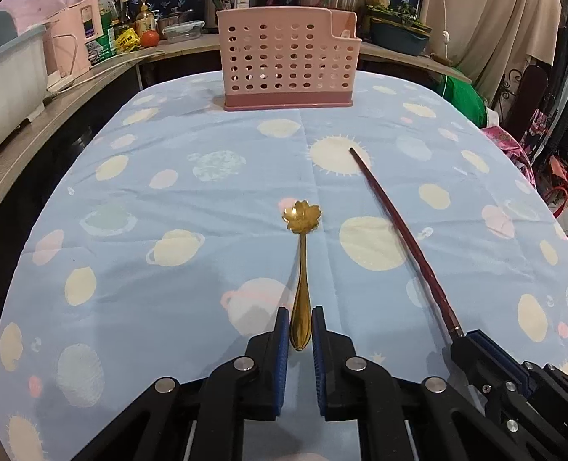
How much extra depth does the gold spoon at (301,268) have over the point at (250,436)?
65 mm more distance.
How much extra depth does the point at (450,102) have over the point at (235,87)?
504 mm more distance.
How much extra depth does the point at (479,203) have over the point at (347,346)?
125 mm more distance.
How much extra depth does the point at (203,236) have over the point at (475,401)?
83 mm more distance.
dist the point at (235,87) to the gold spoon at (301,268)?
approx 270 mm
